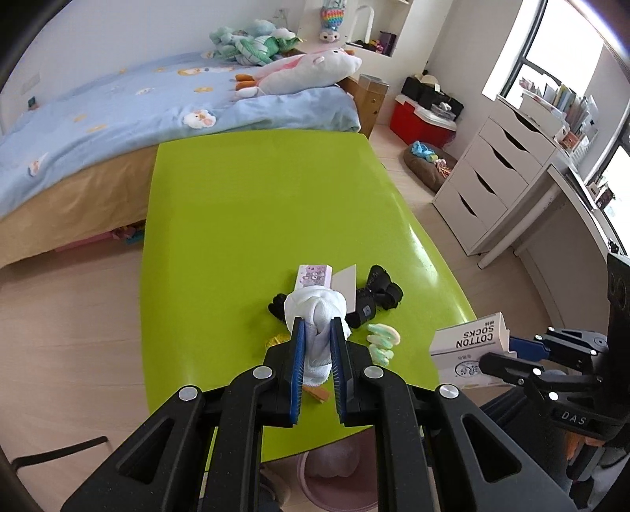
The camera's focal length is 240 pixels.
Input: The spot at (x=362, y=239) and the spot at (x=118, y=249): which of them is farther from the lens? Tell me briefly.
Output: The spot at (x=118, y=249), I'd say.
Input: From the camera's point of view, is the spot at (x=161, y=263) more than 20 centimeters away?
Output: yep
Input: is the spot at (x=431, y=139) more distant from the lens than the spot at (x=354, y=111)
Output: yep
Input: Find the distance between the spot at (x=160, y=377) and the camera. I need it in cm. A rough figure will do. Tell me briefly.
Output: I'd estimate 20 centimeters.
Input: How far is it from the spot at (x=431, y=139) over to the spot at (x=336, y=474)? I need it in cm. A rough figure will do. Tell me briefly.
Output: About 187 centimeters, straight-line.
Input: So how far away from us is the spot at (x=336, y=474) in this picture? I need it in cm. A rough figure will do. Tell me briefly.
Output: The spot at (x=336, y=474) sits about 42 centimeters away.
